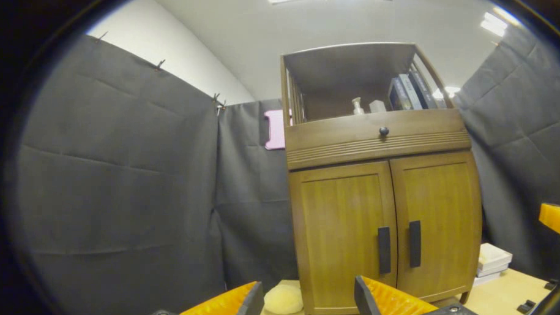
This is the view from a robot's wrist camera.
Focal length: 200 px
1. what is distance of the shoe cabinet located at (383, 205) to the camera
approx. 44.6 centimeters
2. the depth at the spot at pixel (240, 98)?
approx. 278.6 centimeters
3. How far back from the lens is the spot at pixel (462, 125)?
approx. 40.4 centimeters
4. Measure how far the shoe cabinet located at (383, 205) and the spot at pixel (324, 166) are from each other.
approx. 20.6 centimeters
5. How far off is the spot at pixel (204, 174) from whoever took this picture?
approx. 130.2 centimeters
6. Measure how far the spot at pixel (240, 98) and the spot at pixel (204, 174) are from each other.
approx. 186.2 centimeters
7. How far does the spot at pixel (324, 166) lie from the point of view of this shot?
approx. 54.9 centimeters
